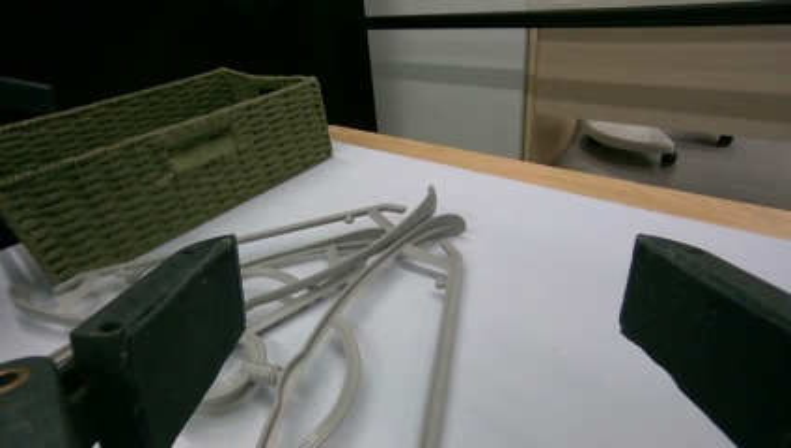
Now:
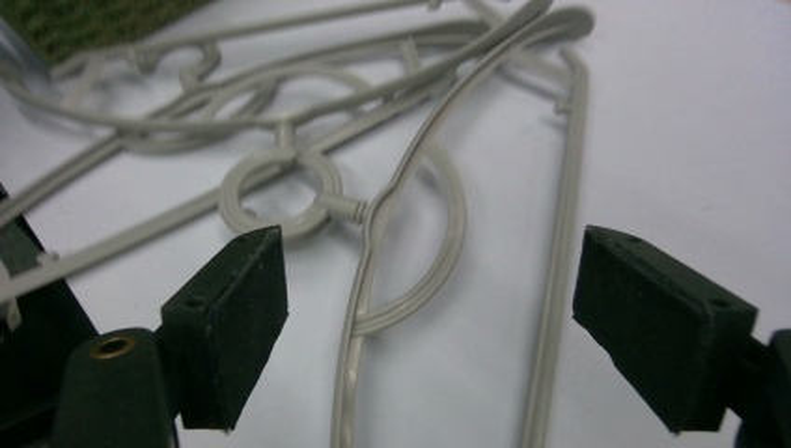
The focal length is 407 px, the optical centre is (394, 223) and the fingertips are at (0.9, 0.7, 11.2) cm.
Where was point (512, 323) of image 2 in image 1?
out of view
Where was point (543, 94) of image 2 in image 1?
[432, 276]
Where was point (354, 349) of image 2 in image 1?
out of view
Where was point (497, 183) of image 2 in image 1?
[391, 344]
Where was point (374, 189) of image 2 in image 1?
[291, 356]
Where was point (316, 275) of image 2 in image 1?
[236, 435]
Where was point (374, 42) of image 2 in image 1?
[306, 248]
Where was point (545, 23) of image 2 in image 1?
[430, 225]
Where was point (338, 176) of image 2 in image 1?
[264, 349]
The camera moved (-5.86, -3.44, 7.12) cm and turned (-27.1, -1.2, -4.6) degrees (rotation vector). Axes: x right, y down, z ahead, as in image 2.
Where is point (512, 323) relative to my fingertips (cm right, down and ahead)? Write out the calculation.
Same point in image 1: out of view, so can't triangulate
Depth by eye ~ 20.1 cm
Right of the camera = (x - centre x) * depth / focal length = (512 - 394) * 20.1 / 407 = 5.8 cm
Down from the camera = (y - centre y) * depth / focal length = (323 - 223) * 20.1 / 407 = 4.9 cm
Offset = (right, down, depth) - fingertips = (5.8, 4.9, 20.1) - (0.9, 0.7, 11.2) = (4.9, 4.2, 8.9) cm
Between the fingers? no
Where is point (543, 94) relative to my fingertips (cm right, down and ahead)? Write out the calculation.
Same point in image 1: (432, 276)
Lens distortion: small
Without the rotation = (432, 276) rotated by (27.1, 1.2, 4.6) degrees = (446, 81)
Parallax in x = 446 - 543 = -97 px
Pixels from centre = 446 - 394 = 52 px
Depth = (focal length * move right - pixels from centre * move ahead) / parallax = (407 * (-5.86) - 52 * 7.12) / (-97) = (-2385.02 - 370.24) / (-97) = -2755.26 / (-97) = 28.4 cm
Right of the camera = (x - centre x) * depth / focal length = (543 - 394) * 28.4 / 407 = 10.4 cm
Down from the camera = (y - centre y) * depth / focal length = (94 - 223) * 28.4 / 407 = -9.0 cm
Offset = (right, down, depth) - fingertips = (10.4, -9.0, 28.4) - (0.9, 0.7, 11.2) = (9.5, -9.7, 17.2) cm
Between the fingers? no
